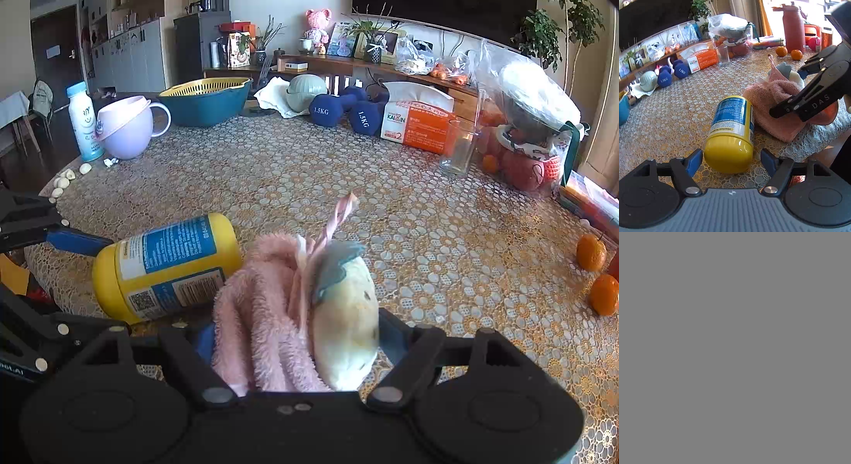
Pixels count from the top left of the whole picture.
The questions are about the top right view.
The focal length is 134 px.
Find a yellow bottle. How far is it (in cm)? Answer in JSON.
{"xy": [731, 132], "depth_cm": 14.5}
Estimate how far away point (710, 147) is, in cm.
13.7
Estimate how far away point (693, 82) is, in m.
0.45
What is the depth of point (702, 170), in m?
0.19
